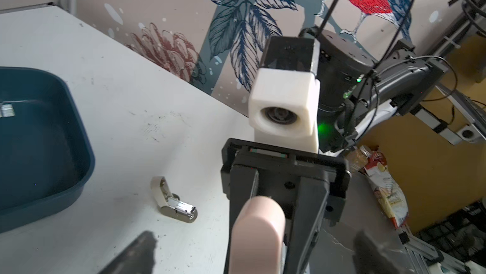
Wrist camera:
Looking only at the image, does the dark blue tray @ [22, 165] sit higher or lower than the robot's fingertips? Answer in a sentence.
In the image, the dark blue tray @ [22, 165] appears higher than the robot's fingertips.
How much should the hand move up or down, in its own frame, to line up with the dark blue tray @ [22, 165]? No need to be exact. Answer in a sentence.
For the arm to point straight at the dark blue tray @ [22, 165], its up/down shift in the tool frame is 116 mm down.
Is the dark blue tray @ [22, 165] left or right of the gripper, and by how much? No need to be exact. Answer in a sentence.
Centering the tool tip on the dark blue tray calls for a sideways translation of 345 mm left.
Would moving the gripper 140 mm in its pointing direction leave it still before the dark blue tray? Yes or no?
Yes.
